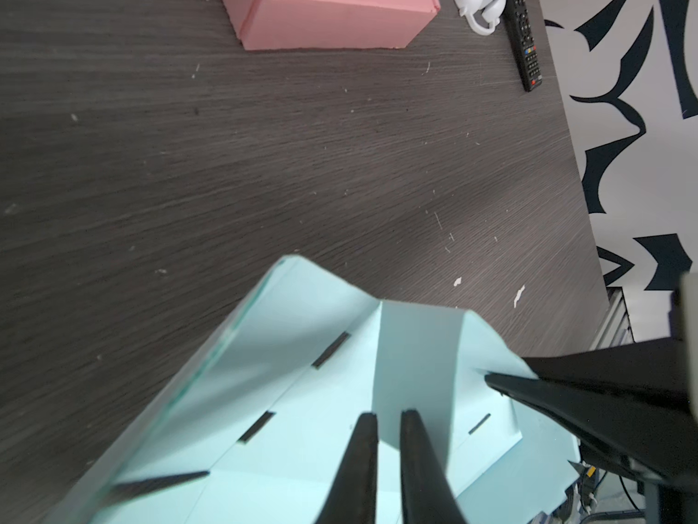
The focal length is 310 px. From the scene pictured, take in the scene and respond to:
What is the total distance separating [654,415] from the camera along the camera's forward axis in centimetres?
9.6

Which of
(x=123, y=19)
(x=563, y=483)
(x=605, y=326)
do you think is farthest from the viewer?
(x=605, y=326)

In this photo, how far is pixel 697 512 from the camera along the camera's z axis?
0.104m

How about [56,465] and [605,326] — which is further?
[605,326]

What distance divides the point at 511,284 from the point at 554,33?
465mm

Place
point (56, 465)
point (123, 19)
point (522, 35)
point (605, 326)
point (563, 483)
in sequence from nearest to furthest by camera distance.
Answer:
point (56, 465) → point (123, 19) → point (563, 483) → point (522, 35) → point (605, 326)

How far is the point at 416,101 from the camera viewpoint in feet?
0.896

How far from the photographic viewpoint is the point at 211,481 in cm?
13.5

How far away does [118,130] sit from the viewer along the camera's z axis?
157mm

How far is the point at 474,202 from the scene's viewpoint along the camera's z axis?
1.017ft

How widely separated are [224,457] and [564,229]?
495mm

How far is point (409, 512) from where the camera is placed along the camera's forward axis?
0.062 m

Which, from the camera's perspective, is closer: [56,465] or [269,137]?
[56,465]

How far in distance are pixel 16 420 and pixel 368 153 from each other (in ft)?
0.722

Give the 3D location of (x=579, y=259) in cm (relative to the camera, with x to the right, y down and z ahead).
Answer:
(36.9, -0.3, 45.4)

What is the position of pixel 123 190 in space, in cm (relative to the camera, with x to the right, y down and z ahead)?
(-10.3, -3.1, 15.7)

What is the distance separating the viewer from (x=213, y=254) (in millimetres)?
175

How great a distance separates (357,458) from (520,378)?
98mm

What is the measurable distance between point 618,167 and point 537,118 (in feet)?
0.700

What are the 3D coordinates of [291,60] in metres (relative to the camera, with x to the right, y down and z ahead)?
(-0.036, -0.125, 0.209)

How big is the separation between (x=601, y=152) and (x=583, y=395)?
22.49 inches

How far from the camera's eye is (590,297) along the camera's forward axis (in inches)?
18.30

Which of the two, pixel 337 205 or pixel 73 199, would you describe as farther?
pixel 337 205
